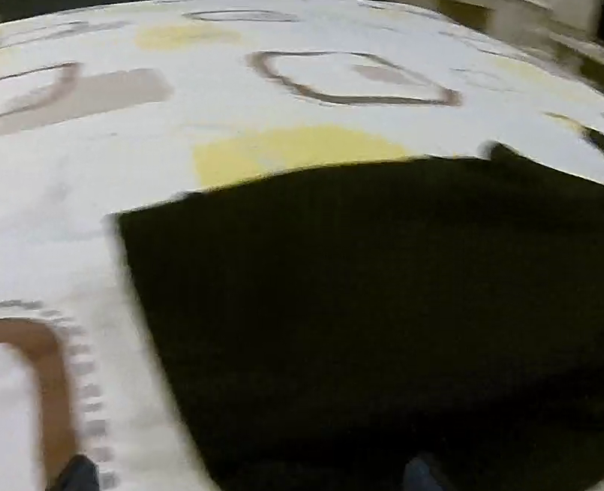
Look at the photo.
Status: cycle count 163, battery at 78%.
Q1. Estimate how far from the lens the spot at pixel (x=220, y=451) is.
A1. 146 mm.

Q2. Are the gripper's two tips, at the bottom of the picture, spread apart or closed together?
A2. Open, spread apart

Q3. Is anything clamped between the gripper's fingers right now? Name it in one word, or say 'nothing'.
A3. Nothing

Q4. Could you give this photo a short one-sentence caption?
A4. A dark piece of fabric lies on a white cloth printed with yellow patches and brown rounded squares.

Q5. The spot @ (x=437, y=326) is how far from the camera?
A5. 203 mm.

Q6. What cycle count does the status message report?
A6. The status message reports a cycle count of 163.

Q7. Which is nearer to the camera, would you say: the spot at pixel (x=46, y=7) or the spot at pixel (x=421, y=218)?
A7. The spot at pixel (x=421, y=218).

Q8. Between the spot @ (x=437, y=326) and the spot at pixel (x=16, y=335), how far is it?
A8. 199 mm.

